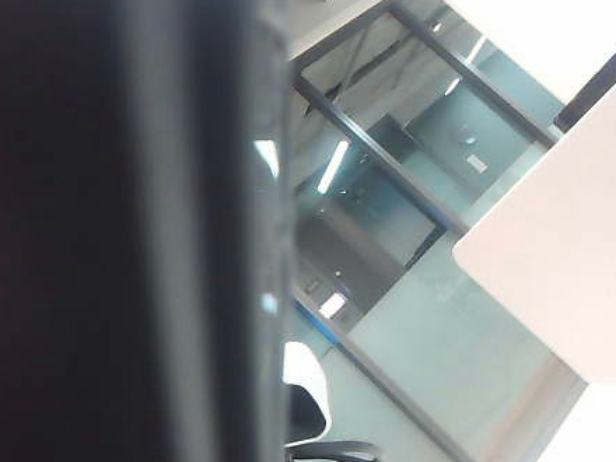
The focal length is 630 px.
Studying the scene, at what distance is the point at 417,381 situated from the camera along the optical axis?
325.6 centimetres

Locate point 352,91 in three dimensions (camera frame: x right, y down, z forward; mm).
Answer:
(245, -774, 3586)

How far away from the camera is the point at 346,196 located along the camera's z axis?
343.6 cm

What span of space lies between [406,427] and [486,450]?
0.419 metres

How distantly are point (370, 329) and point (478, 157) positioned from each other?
1171mm

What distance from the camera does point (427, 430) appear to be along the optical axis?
3.171 metres

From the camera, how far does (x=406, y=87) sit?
12.018 ft

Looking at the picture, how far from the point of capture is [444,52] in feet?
12.258

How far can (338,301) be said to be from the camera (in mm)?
3263

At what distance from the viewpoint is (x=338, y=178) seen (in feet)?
11.319

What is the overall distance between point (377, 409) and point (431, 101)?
1.747 meters

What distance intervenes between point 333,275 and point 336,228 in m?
0.253

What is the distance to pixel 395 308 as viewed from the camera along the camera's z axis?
3349mm

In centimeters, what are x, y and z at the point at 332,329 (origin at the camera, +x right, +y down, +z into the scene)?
(12.5, 50.4, 322.3)

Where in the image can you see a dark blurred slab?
[65,280]
